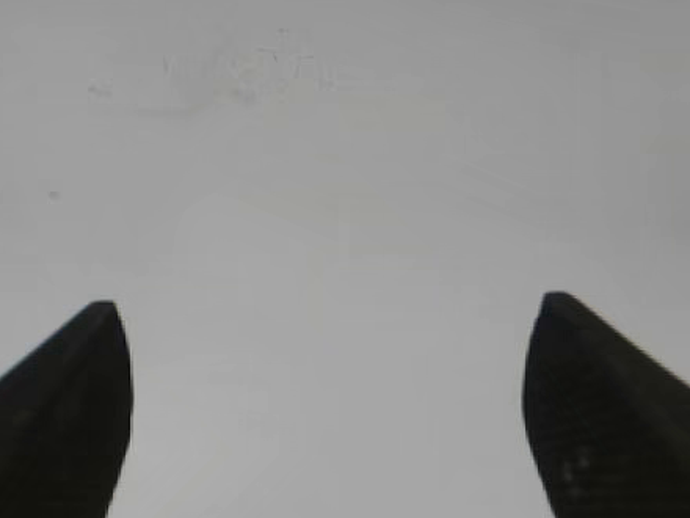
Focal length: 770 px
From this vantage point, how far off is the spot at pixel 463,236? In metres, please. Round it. 0.40 metres
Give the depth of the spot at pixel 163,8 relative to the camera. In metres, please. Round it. 0.48 metres
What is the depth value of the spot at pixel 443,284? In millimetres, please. 382 millimetres
